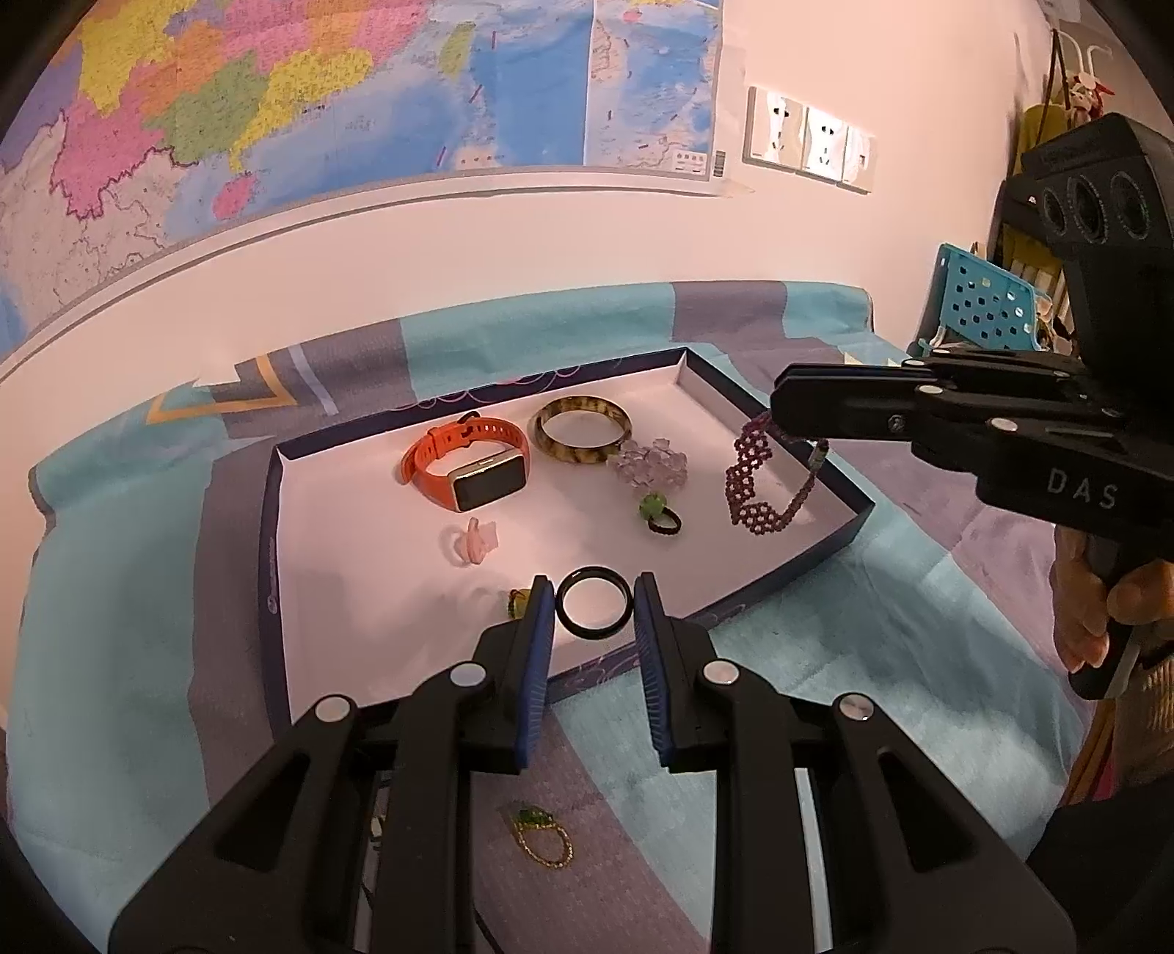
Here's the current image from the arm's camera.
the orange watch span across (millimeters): 70
